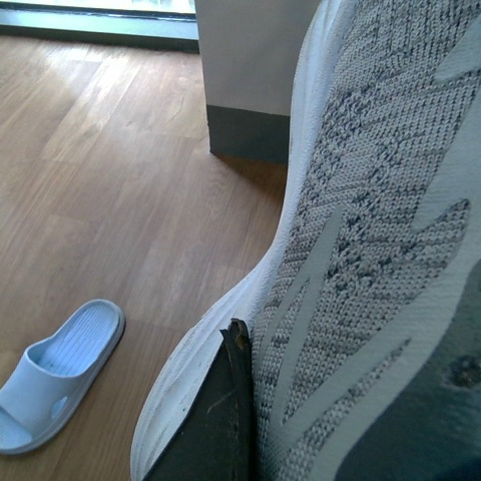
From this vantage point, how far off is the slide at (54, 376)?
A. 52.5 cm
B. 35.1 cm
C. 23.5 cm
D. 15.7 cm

A.

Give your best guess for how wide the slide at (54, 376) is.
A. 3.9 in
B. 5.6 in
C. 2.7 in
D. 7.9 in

A.

